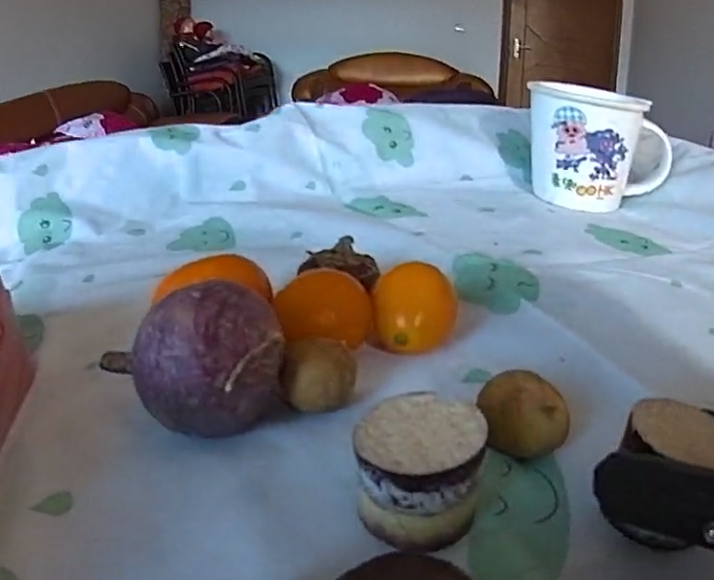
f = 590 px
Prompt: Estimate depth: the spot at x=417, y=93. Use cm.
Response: Roughly 382.3cm.

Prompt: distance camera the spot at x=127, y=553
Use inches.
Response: It's 5.2in away.

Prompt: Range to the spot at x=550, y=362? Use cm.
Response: Depth: 21.8cm.

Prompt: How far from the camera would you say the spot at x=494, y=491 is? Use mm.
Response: That's 156mm.

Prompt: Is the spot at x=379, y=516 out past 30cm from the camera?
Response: No.

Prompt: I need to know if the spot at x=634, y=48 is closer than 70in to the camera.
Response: No.

